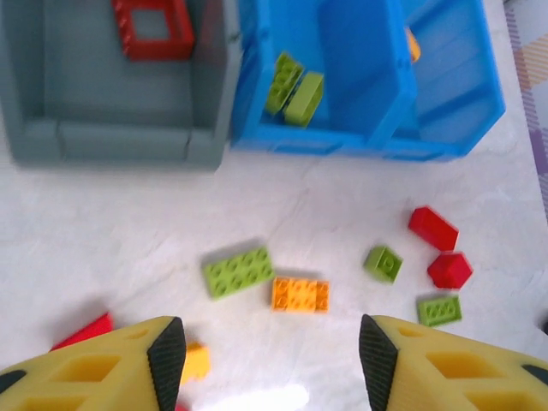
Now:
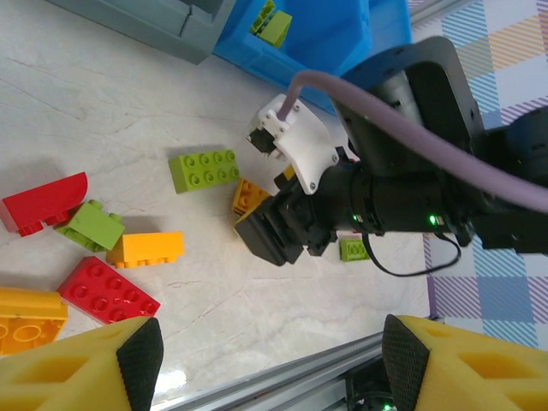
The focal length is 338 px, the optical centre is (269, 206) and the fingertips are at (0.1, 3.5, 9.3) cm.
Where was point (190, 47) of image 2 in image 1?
[200, 164]
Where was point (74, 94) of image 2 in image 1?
[109, 230]
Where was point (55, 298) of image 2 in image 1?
out of view
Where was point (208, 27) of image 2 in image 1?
[209, 145]
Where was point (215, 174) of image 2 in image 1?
[244, 278]
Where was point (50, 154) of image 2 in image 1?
[93, 291]
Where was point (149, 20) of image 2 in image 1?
[153, 157]
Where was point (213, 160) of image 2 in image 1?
[242, 263]
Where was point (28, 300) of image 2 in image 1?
out of view
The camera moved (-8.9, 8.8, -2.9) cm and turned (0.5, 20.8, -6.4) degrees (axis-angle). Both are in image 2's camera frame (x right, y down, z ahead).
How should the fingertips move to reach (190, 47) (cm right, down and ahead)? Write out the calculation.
Match in image 1: (200, 164)
Lens distortion: small
With the camera's turn undone = (200, 164) rotated by (-0.5, -20.8, 6.4) degrees = (62, 145)
Shift in x = 62 - 190 = -128 px
Pixels from centre = 62 - 269 = -207 px
Depth = (focal length * move right - pixels from centre * move ahead) / shift = (338 * (-8.9) - (-207) * (-2.9)) / (-128) = (-3008.2 - 600.3) / (-128) = -3608.5 / (-128) = 28.2 cm
Right of the camera = (x - centre x) * depth / focal length = (190 - 269) * 28.2 / 338 = -6.6 cm
Down from the camera = (y - centre y) * depth / focal length = (47 - 206) * 28.2 / 338 = -13.3 cm
From the fingertips = (right, down, depth) - fingertips = (-6.6, -13.3, 28.2) - (0.1, 3.5, 9.3) = (-6.7, -16.8, 18.9) cm
Between the fingers? no
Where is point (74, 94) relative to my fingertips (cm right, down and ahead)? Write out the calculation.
Match in image 1: (109, 230)
Lens distortion: small
With the camera's turn undone = (109, 230) rotated by (-0.5, -20.8, 6.4) degrees = (-85, 209)
Shift in x = -85 - 74 = -159 px
Pixels from centre = -85 - 269 = -354 px
Depth = (focal length * move right - pixels from centre * move ahead) / shift = (338 * (-8.9) - (-354) * (-2.9)) / (-159) = (-3008.2 - 1026.6) / (-159) = -4034.8 / (-159) = 25.4 cm
Right of the camera ≈ -14.8 cm
Down from the camera ≈ -8.5 cm
From the fingertips = (right, down, depth) - fingertips = (-14.8, -8.5, 25.4) - (0.1, 3.5, 9.3) = (-14.9, -12.0, 16.1) cm
Between the fingers? no
